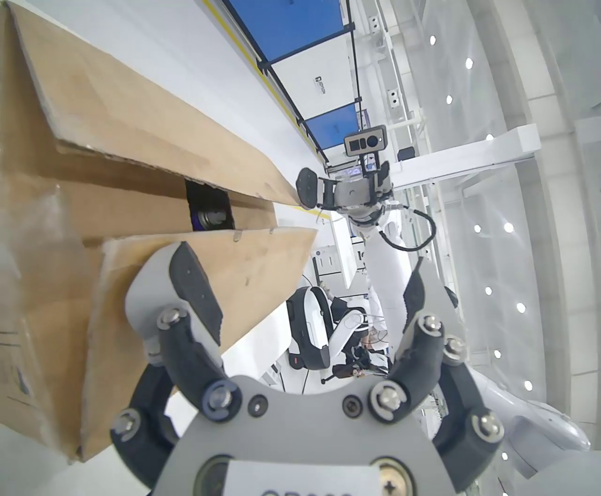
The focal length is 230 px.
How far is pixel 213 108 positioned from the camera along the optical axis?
1.612m

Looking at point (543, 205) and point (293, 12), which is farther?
point (543, 205)

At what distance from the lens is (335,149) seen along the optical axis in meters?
5.361

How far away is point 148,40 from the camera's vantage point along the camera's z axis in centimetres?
110.9

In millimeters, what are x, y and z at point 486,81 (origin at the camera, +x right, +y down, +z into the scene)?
(5203, -4849, 5973)

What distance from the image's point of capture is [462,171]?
6.003 m

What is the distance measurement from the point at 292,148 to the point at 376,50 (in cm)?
544.7

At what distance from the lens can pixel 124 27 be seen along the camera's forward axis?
971 mm

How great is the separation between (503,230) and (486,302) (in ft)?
7.637

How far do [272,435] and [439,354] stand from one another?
0.055 metres

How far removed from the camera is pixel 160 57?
46.65 inches

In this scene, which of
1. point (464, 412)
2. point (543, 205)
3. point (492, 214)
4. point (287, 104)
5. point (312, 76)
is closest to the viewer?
point (464, 412)

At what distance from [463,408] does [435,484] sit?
0.083 feet

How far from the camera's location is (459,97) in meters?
6.884

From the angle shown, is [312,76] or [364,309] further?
[312,76]

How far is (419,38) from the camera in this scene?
7.050 meters

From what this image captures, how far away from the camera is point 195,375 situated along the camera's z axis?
6.6 cm

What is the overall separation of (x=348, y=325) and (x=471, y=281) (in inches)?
288.56

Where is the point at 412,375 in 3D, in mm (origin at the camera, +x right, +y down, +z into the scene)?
(31, 38, 65)

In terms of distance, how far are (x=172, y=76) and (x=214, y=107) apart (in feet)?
1.284

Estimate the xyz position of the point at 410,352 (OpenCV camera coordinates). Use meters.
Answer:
(0.034, 0.034, 0.072)

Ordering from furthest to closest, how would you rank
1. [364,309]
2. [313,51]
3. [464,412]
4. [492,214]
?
1. [492,214]
2. [313,51]
3. [364,309]
4. [464,412]

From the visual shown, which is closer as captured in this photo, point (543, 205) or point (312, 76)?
point (312, 76)
